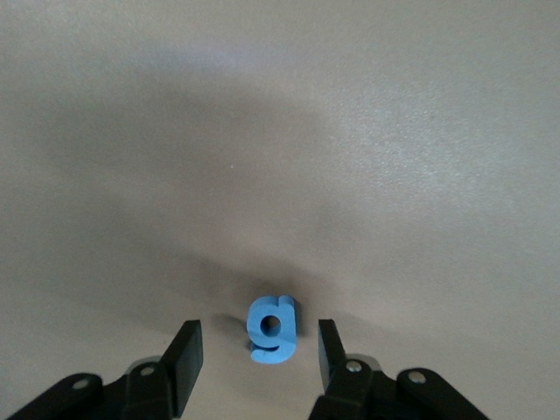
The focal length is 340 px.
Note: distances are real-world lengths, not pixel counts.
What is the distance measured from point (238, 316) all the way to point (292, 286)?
1.23 inches

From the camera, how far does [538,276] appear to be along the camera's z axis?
16.7 centimetres

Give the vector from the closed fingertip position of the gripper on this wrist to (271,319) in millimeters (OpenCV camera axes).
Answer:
(6, -6, 3)

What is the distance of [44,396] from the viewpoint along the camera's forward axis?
9.9 centimetres

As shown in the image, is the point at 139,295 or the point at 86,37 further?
the point at 139,295

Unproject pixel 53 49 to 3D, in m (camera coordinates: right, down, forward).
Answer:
(-0.096, -0.068, 0.141)

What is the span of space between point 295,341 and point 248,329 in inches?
0.90

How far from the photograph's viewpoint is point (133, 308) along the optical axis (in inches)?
6.59

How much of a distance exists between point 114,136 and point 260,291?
98mm

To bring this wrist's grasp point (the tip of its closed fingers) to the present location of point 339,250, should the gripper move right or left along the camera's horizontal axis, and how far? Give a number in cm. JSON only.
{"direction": "right", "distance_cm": 3.8}

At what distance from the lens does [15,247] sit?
159 mm

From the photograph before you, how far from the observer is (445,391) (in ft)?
0.32

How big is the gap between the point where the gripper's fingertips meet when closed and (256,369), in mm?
26

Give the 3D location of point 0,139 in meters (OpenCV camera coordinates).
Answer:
(-0.125, -0.032, 0.149)

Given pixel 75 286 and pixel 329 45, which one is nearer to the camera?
pixel 329 45

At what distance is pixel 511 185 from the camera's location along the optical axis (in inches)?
6.16

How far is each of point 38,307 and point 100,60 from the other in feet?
0.40

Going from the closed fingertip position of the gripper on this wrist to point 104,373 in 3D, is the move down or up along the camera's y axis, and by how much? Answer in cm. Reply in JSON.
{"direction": "down", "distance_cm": 2.5}

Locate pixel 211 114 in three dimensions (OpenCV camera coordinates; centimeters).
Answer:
(-3.1, -4.3, 14.8)

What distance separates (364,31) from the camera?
14.1 centimetres

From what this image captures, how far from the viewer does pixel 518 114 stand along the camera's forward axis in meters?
0.15

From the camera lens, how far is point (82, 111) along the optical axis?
0.15 m

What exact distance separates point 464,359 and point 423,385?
0.313 feet

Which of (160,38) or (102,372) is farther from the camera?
(102,372)

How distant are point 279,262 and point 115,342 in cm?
9.4
